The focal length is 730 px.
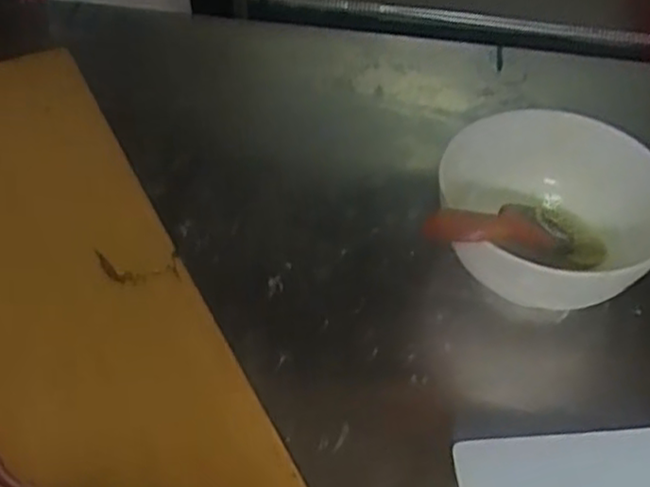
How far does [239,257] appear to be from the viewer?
20.72 inches

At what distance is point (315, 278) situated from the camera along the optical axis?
0.512 metres

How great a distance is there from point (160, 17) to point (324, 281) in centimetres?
41.4

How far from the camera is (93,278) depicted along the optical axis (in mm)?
518

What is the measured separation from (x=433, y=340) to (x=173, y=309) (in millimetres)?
176

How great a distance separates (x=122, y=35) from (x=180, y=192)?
317mm

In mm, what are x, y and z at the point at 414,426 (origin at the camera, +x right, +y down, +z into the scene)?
(54, 110, 436)

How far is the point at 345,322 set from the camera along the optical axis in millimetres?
486

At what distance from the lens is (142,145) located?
2.254 ft

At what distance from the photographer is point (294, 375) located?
45.8cm

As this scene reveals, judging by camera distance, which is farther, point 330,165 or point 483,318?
point 330,165

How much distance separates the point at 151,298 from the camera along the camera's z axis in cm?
50.2

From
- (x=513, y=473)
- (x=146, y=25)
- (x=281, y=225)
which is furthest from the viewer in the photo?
(x=146, y=25)

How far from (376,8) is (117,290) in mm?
2039

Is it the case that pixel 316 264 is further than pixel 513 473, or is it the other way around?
pixel 316 264

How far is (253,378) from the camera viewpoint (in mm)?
459

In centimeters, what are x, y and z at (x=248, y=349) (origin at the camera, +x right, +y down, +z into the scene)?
(-5.0, 7.0, 47.6)

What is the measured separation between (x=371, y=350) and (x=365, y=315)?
0.029 meters

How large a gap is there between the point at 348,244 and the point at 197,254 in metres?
0.109

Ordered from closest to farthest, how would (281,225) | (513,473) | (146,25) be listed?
(513,473)
(281,225)
(146,25)

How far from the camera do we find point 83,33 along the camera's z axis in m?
0.824

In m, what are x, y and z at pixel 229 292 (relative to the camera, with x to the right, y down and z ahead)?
(-0.067, 0.034, 0.506)

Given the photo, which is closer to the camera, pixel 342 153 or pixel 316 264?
pixel 316 264
